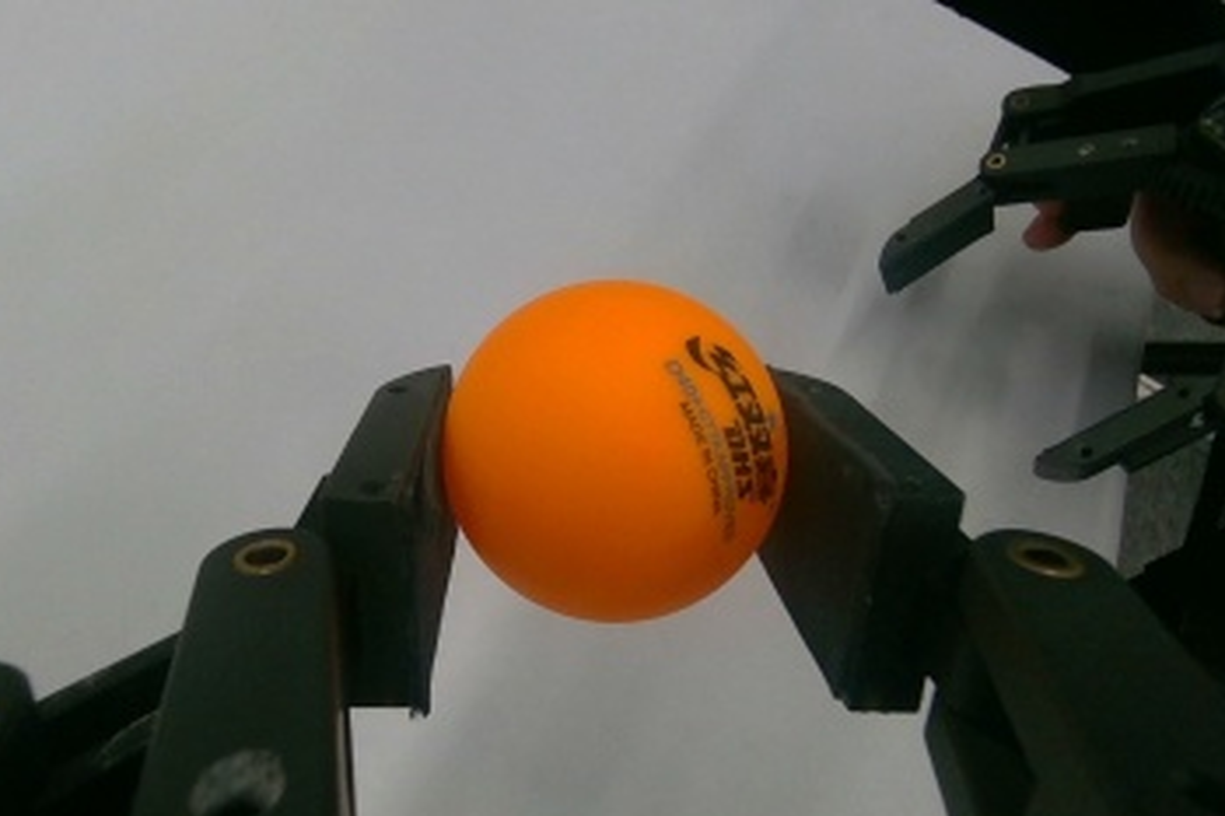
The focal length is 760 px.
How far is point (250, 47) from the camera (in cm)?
27.6
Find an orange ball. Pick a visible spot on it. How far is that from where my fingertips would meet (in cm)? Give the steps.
Where the fingertips would meet: pixel (592, 433), depth ≈ 11.2 cm
Orange ball: pixel (614, 436), depth ≈ 8.2 cm
Ahead = object depth - fingertip depth = 8.2 - 11.2 = -3.0 cm
Right of the fingertips ≈ 0.0 cm
Down from the fingertips ≈ 0.0 cm
Straight-line distance = √(ahead² + right² + down²) = √((-3.0)² + 0.0² + 0.0²) = 3.0 cm
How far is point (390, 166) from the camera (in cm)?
26.7
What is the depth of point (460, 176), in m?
0.272
